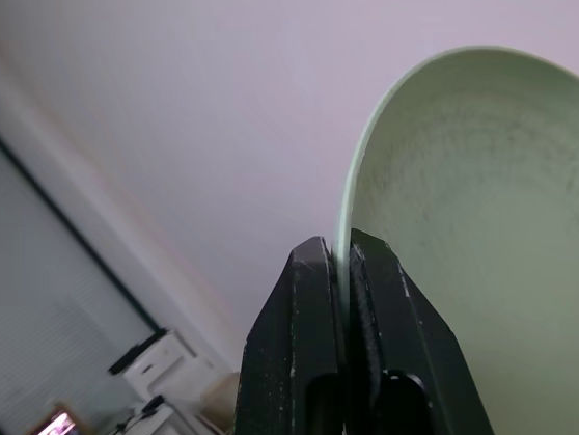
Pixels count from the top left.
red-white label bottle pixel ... Not found.
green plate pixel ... (487, 235)
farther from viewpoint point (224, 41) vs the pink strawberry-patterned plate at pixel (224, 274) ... Not in this picture.
